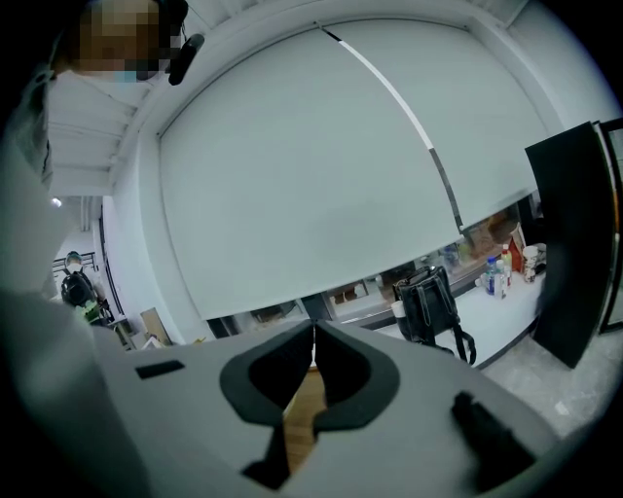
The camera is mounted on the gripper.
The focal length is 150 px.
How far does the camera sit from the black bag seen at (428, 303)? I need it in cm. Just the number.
50.1
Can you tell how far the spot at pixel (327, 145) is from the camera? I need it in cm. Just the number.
60.0
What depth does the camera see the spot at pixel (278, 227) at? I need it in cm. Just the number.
69.5
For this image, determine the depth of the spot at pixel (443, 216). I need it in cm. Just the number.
53.9
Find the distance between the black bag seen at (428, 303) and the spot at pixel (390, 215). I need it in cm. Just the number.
41.2
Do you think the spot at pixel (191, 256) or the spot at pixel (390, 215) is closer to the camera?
spot at pixel (390, 215)
